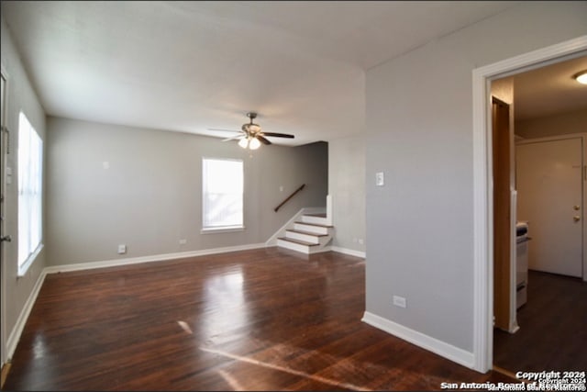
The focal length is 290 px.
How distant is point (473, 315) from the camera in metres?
2.14

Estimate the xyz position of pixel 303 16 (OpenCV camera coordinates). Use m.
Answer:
(0.07, -1.24, 2.02)

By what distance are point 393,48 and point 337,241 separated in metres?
4.84

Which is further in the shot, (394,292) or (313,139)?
(313,139)

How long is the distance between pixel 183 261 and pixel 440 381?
15.6ft

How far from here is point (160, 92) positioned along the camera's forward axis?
3.54 meters

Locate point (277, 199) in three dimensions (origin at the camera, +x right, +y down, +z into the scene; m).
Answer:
(-0.41, 0.09, 7.36)

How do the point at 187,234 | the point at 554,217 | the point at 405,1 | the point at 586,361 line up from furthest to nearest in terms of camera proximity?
the point at 187,234, the point at 554,217, the point at 586,361, the point at 405,1

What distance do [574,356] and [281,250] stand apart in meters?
5.08

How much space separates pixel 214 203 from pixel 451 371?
530 cm

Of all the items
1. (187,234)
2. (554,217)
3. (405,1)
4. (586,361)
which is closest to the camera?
(405,1)

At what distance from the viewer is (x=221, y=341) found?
2.53 m

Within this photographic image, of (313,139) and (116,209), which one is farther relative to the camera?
(313,139)

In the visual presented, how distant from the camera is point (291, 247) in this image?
683cm

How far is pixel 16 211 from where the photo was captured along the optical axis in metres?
2.59

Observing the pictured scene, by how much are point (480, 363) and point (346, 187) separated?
4.64 metres

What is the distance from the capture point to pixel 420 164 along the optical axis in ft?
8.12

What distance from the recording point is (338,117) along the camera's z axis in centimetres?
479

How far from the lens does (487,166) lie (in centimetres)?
209

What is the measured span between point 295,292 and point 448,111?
273 centimetres

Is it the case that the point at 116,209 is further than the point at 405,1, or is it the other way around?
the point at 116,209

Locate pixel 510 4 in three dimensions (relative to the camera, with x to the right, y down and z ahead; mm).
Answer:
(1427, -1261, 1911)

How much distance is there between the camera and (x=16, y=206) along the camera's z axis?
8.50ft
